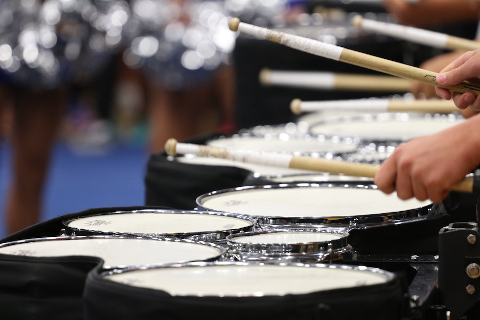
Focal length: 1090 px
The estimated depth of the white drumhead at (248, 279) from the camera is 1.2 m.
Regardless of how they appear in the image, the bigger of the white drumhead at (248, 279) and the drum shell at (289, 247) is the white drumhead.
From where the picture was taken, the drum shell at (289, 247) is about 1.3 m away.
